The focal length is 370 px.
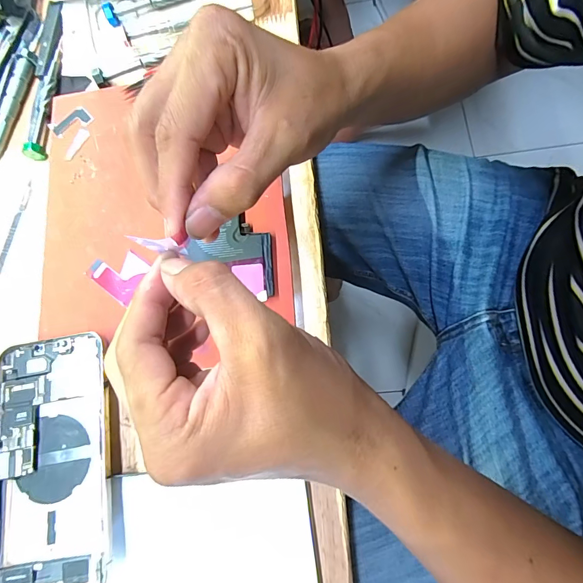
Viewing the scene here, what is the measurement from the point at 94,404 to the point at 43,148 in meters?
0.224

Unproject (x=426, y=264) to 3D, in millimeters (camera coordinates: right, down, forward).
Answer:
(154, -32, 435)

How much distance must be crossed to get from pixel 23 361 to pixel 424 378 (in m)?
0.386

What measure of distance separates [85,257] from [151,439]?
8.06 inches

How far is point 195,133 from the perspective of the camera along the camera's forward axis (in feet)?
0.482

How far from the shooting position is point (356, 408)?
144 millimetres

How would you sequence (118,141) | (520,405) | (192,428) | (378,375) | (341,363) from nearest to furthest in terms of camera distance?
(192,428) → (341,363) → (118,141) → (520,405) → (378,375)

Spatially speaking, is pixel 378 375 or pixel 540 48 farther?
pixel 378 375

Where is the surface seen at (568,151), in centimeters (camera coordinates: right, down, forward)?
(75.5, -38.4, 104.3)

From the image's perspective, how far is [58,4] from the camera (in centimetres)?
33.3

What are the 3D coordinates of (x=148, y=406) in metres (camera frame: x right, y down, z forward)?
(-0.051, 0.041, 0.130)

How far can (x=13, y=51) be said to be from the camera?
322 mm

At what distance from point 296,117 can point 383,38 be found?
0.111 metres

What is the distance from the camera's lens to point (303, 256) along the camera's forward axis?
0.918 ft

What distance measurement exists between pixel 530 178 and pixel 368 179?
0.594ft

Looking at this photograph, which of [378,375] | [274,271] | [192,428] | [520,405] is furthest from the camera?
[378,375]

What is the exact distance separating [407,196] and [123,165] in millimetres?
291

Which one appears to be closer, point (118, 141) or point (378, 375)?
point (118, 141)

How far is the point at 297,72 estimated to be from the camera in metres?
0.160

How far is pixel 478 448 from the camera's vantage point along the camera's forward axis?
0.357 m

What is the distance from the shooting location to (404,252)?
0.432 meters

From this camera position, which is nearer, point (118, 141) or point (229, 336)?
point (229, 336)

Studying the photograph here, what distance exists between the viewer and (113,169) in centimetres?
29.6
